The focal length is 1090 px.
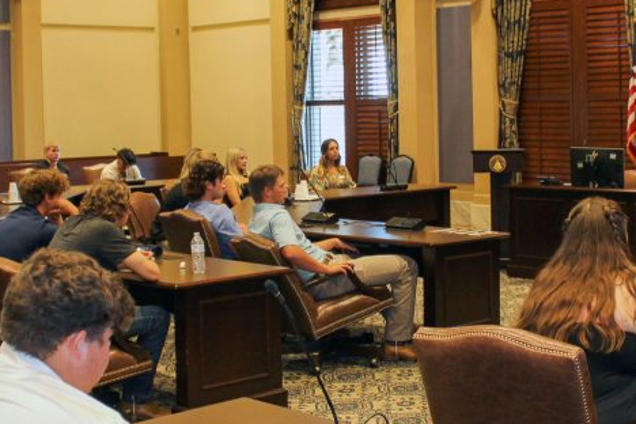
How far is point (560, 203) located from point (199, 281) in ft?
15.2

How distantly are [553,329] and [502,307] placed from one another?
5.26 meters

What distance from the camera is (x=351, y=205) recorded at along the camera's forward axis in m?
9.36

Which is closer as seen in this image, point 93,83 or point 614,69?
point 614,69

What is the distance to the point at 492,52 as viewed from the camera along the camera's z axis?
1127 cm

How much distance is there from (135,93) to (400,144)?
4.46 m

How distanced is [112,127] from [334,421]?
12486mm

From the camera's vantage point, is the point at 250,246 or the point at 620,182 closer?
the point at 250,246

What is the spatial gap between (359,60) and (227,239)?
6.56m

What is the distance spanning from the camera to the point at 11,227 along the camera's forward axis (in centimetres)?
559

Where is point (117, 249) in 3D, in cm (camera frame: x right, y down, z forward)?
(-97, 18, 533)

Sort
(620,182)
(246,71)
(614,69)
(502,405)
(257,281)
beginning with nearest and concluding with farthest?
(502,405)
(257,281)
(620,182)
(614,69)
(246,71)

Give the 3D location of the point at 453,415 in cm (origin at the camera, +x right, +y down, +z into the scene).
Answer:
(38, 56, 309)

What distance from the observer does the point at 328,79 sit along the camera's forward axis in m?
13.3

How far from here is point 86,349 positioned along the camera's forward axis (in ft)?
7.17

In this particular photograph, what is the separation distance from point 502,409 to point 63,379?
1.28 meters

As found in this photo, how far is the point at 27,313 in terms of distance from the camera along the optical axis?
2114 millimetres

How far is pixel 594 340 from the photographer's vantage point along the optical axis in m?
3.15

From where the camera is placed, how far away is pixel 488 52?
444 inches

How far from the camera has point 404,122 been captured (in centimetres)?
1198

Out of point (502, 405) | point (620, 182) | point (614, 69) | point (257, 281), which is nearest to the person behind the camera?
point (502, 405)

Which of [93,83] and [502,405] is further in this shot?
[93,83]

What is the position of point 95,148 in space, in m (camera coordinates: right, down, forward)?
(-2.96, -0.85, 14.51)
